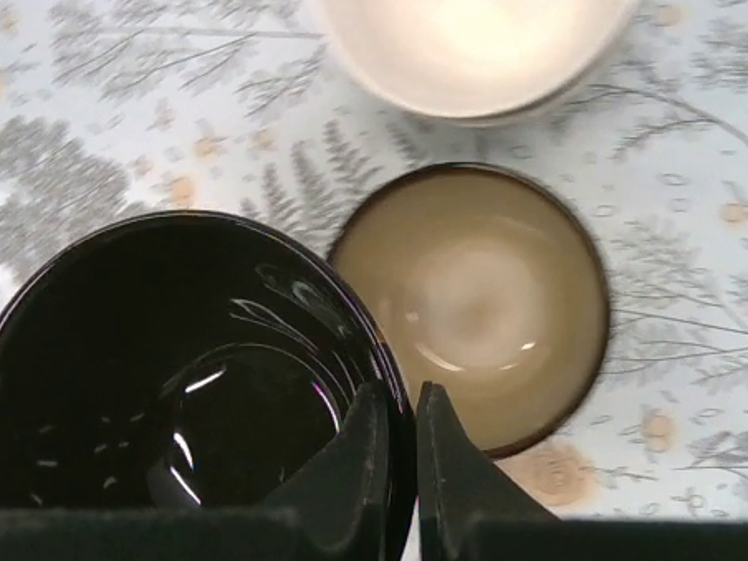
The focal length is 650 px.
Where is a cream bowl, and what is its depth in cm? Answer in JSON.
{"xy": [465, 19], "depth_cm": 25.9}
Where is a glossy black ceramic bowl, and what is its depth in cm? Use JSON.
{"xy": [186, 354], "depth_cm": 18.7}
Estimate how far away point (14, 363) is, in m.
0.159
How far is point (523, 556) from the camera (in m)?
0.033
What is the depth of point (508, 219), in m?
0.247
